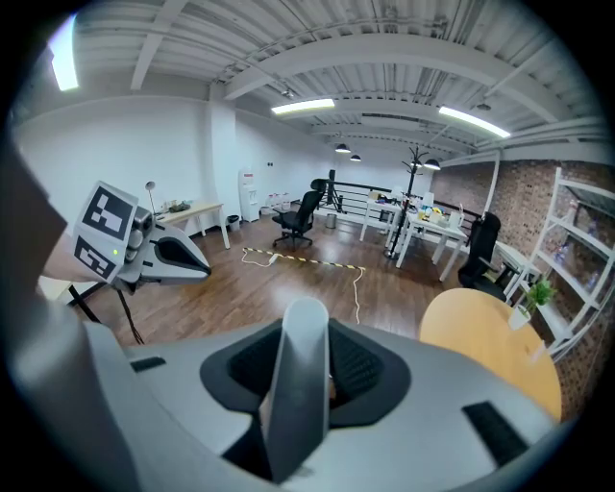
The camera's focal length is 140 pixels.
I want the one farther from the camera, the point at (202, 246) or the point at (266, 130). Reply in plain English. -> The point at (266, 130) is the more distant one.
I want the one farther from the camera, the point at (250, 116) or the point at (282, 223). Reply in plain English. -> The point at (250, 116) is the more distant one.
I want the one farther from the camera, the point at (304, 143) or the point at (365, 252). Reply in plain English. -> The point at (304, 143) is the more distant one.
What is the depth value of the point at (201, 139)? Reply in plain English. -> Depth: 6.4 feet.
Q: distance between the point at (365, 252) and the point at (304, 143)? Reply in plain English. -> About 14.5 feet apart.
